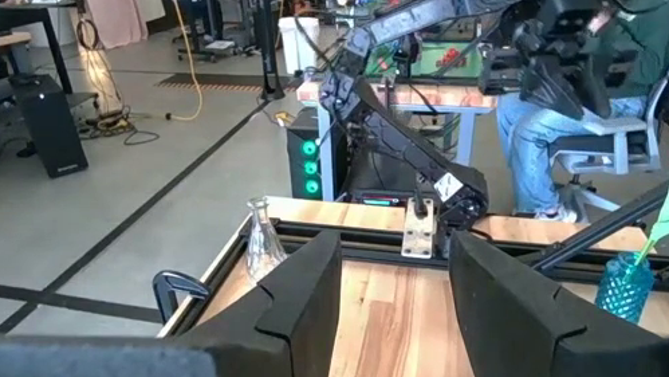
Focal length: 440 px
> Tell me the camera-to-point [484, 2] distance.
The z-distance from the camera to point [484, 2] is 0.53 meters.
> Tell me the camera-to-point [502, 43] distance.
The z-distance from the camera to point [502, 43] is 0.55 meters.
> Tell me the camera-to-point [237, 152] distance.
The z-distance from the camera to point [237, 152] is 3.34 meters.
